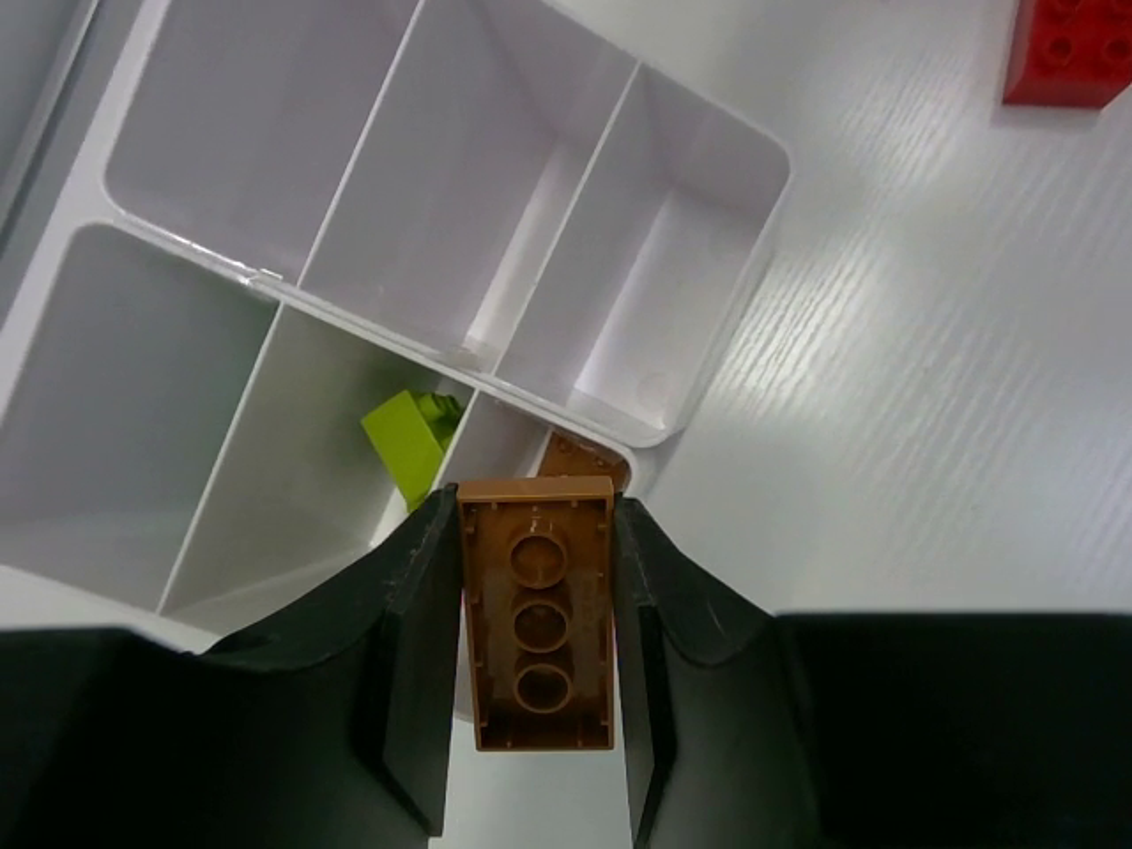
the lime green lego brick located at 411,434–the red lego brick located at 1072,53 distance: 24.3 cm.
